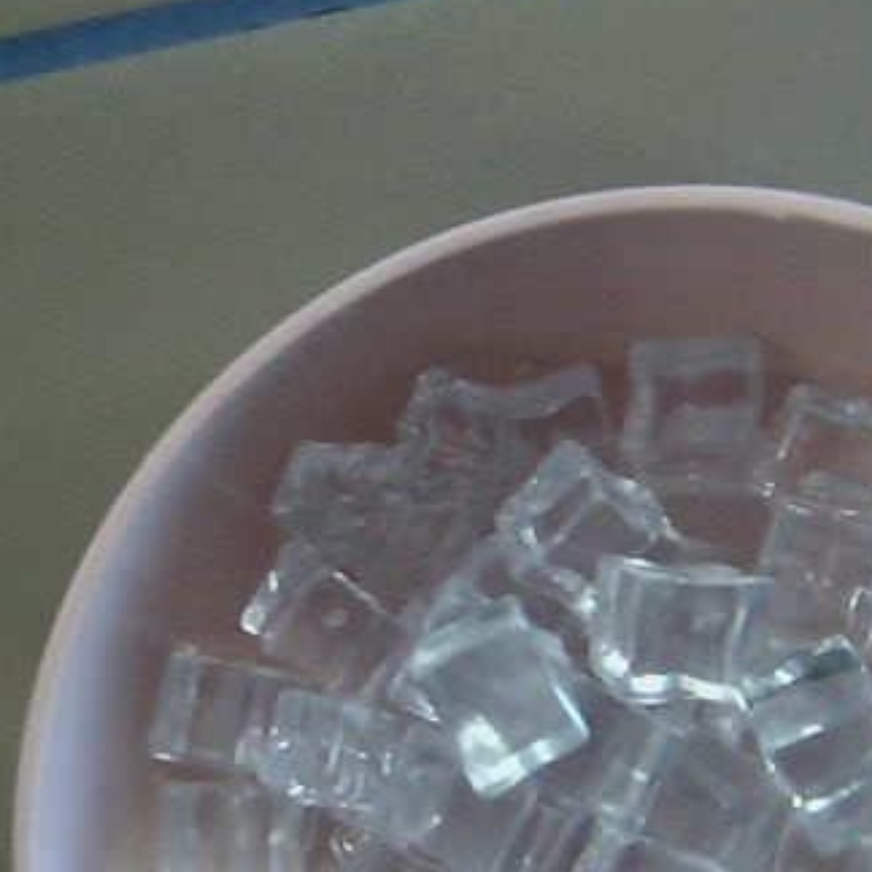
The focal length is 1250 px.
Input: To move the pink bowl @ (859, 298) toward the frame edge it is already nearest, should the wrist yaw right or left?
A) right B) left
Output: B)
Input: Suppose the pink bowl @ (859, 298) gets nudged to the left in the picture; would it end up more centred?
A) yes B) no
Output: A)
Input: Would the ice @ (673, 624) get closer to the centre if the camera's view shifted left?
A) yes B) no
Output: B)
